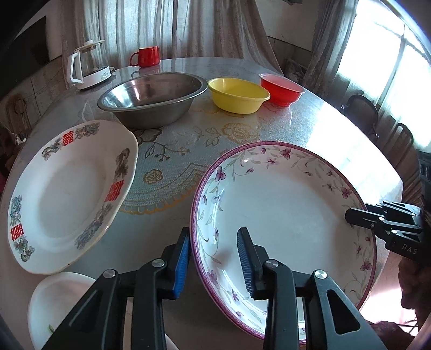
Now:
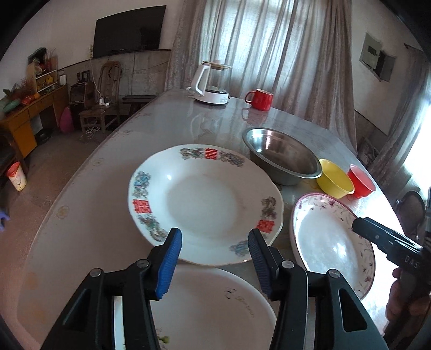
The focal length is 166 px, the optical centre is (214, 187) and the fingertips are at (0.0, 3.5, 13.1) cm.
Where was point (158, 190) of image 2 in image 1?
[30, 207]
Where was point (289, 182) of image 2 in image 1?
[170, 118]
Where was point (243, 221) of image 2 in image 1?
[101, 196]
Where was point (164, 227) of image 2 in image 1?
[31, 244]
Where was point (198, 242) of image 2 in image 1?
[59, 244]
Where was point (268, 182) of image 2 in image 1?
[122, 134]
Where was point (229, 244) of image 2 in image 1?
[78, 234]
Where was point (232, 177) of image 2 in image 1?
[91, 148]
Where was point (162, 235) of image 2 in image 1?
[28, 254]
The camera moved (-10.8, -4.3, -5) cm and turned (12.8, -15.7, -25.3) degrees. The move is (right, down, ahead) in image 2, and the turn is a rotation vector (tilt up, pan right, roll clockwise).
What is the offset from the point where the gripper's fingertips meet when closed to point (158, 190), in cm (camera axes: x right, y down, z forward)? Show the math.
In image 1: (30, 207)
Lens distortion: too large to triangulate
Depth by eye ~ 20.9 cm
Right of the camera ~ -7.3 cm
Down from the camera ~ 0.4 cm
From the fingertips = (right, down, depth) - fingertips = (-7.3, 0.4, 20.9) - (0.0, 3.5, 13.1) = (-7.3, -3.1, 7.8) cm
Would closing now pinch that exact spot? no
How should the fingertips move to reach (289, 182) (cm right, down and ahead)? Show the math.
In image 1: (170, 118)
Lens distortion: too large to triangulate
Depth by eye ~ 27.5 cm
Right of the camera ~ 13.5 cm
Down from the camera ~ -1.0 cm
From the fingertips = (right, down, depth) - fingertips = (13.5, -1.0, 27.5) - (0.0, 3.5, 13.1) = (13.5, -4.5, 14.4) cm
Would closing now pinch that exact spot? no
